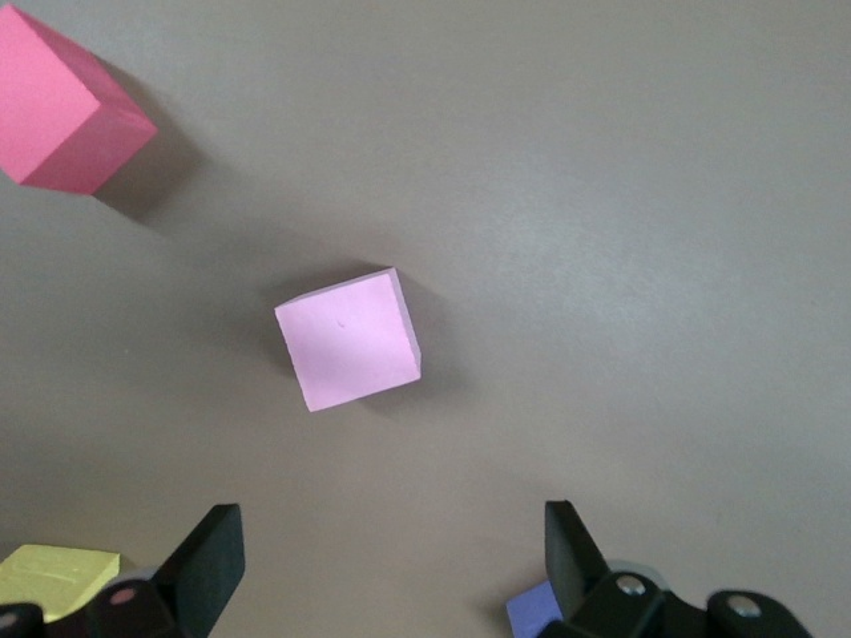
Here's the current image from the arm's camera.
Question: To move the yellow block at (57, 578) onto the spot of the pink block at (350, 338) by the shortest path, which way does it go in the image, right or left?
Answer: Right

Question: If a cursor that belongs on the purple block at (533, 610) sat on the yellow block at (57, 578) instead, which way would it be off, left or right?
Answer: Left

Question: If you cut the photo vertically between the pink block at (350, 338) and the purple block at (533, 610), would the purple block at (533, 610) be on the right-hand piece?
Answer: Yes

